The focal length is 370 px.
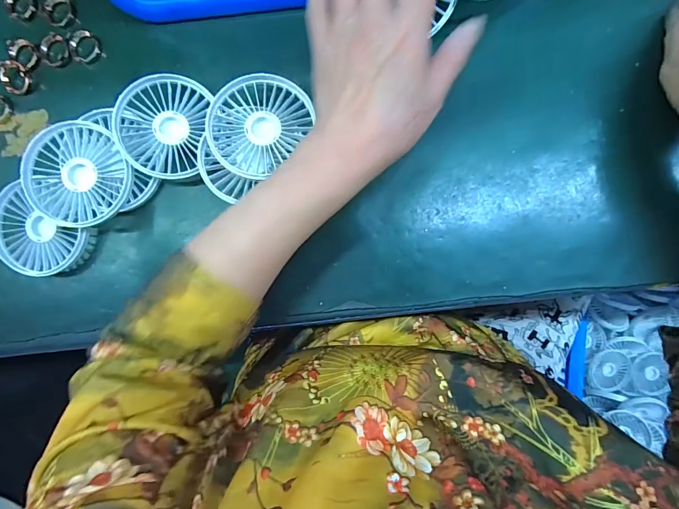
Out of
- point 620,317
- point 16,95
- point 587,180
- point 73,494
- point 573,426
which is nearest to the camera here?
point 73,494

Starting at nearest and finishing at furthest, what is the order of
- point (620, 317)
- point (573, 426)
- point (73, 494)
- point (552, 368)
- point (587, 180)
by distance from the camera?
point (73, 494) → point (573, 426) → point (587, 180) → point (552, 368) → point (620, 317)

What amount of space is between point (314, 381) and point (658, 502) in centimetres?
17.6

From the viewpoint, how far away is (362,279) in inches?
12.39

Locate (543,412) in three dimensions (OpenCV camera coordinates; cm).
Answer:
(11.8, 9.2, 21.6)

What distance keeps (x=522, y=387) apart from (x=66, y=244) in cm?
39.0

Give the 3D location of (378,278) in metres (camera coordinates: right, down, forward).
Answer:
(0.032, 0.021, 0.312)

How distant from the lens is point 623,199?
29.9 centimetres

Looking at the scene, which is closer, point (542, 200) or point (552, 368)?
point (542, 200)

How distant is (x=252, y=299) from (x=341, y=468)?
0.416 feet

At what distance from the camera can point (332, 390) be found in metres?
0.22

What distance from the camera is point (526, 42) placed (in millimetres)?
307

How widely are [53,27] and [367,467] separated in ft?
1.49

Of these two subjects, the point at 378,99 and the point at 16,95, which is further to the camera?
the point at 16,95

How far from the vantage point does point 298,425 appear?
0.20 meters

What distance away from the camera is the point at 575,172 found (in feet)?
0.99

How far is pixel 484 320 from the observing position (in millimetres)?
513

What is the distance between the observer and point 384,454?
0.612 ft

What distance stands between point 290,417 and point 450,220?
19.9 centimetres

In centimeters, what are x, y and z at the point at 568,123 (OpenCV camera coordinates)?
(18.1, -10.4, 30.4)

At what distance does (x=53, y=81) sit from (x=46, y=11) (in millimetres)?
61

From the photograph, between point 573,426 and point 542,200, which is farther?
point 542,200

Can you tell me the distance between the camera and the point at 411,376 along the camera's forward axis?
23.1cm
